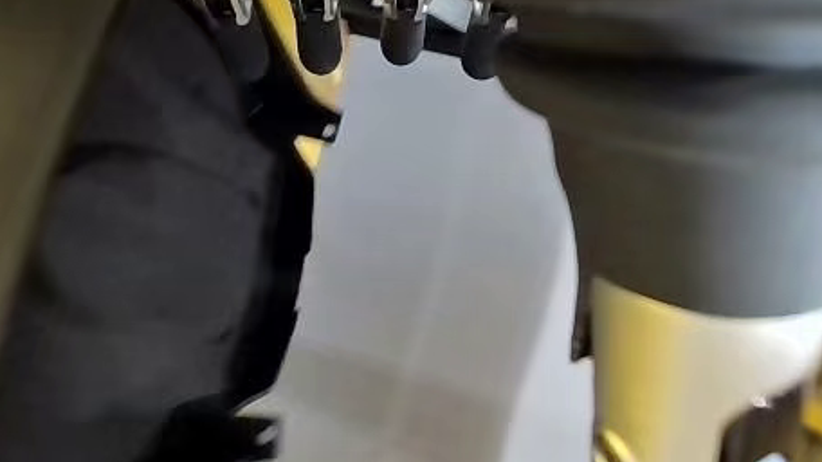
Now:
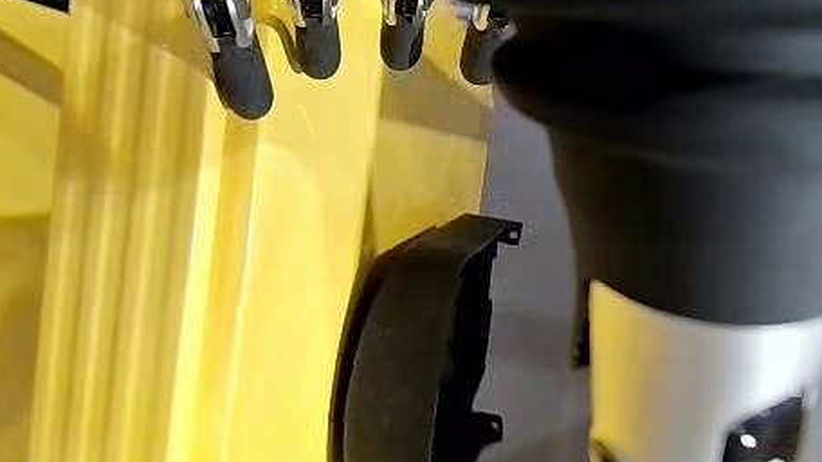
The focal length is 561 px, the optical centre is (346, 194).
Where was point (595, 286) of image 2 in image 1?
on the gripper
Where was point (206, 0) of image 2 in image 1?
on the gripper
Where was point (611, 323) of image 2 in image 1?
on the gripper
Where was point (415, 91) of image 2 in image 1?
out of view
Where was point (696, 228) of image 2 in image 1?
on the gripper
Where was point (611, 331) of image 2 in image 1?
on the gripper
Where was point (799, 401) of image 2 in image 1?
on the gripper
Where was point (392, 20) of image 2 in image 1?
on the gripper
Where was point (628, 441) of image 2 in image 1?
on the gripper
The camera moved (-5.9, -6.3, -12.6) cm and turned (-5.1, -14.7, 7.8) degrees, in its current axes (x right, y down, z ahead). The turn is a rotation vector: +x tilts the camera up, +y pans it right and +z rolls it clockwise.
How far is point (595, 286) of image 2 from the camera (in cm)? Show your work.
In image 1: it moves with the camera, so can't triangulate
Estimated depth ≈ 6.5 cm
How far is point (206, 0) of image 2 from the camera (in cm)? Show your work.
In image 1: it moves with the camera, so can't triangulate
Estimated depth ≈ 11.2 cm
